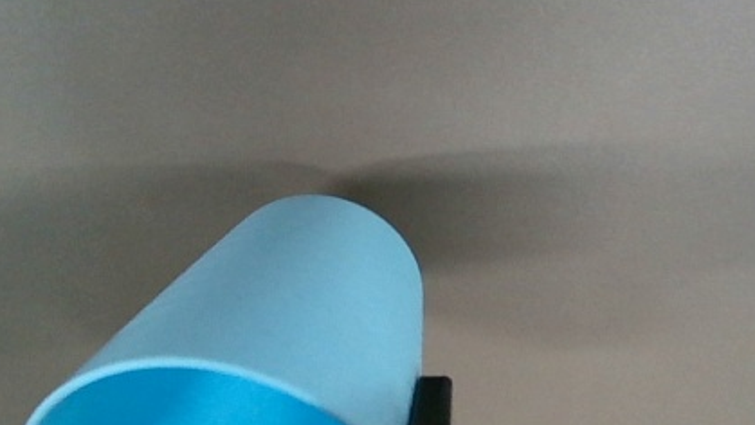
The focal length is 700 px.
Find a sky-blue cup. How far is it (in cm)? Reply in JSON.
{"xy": [280, 352], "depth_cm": 12.2}
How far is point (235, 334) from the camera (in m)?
0.123
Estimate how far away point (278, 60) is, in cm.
19.8
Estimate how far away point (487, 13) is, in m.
0.192
